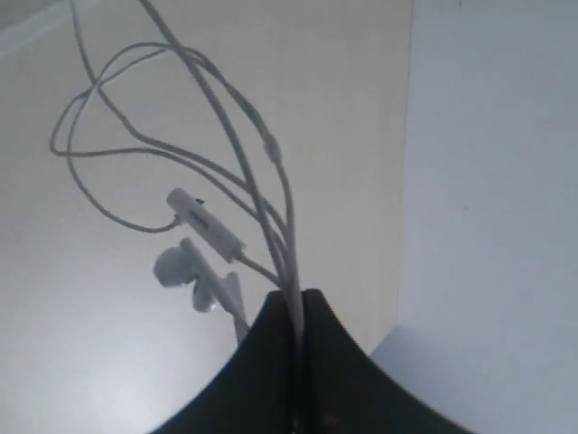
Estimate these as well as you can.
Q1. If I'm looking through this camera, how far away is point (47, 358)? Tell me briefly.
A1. Point (47, 358) sits about 0.27 metres away.

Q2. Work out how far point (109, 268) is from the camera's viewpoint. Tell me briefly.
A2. I'd say 0.27 metres.

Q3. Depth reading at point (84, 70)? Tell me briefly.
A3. Roughly 0.21 metres from the viewpoint.

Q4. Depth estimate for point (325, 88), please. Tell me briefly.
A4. Approximately 0.35 metres.

